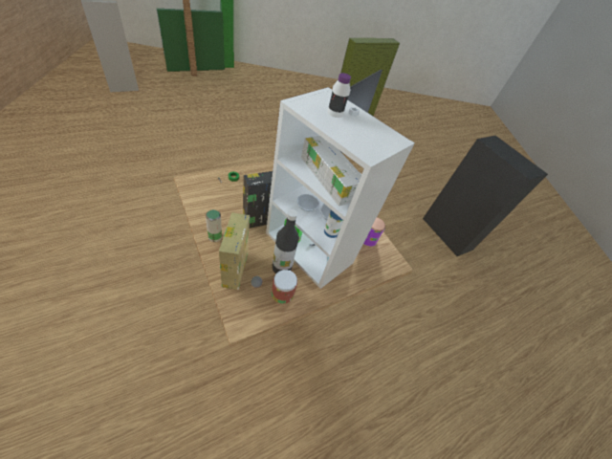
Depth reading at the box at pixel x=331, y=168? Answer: Around 846 mm
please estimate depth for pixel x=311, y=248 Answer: Around 1216 mm
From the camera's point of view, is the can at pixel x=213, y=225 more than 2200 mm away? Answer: Nope
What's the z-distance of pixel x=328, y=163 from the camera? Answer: Around 857 mm
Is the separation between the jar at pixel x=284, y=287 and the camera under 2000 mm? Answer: Yep
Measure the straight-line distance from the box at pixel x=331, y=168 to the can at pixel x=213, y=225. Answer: Around 496 mm
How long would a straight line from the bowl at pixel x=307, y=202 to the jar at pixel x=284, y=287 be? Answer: Around 321 mm
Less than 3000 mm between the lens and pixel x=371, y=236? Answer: Yep
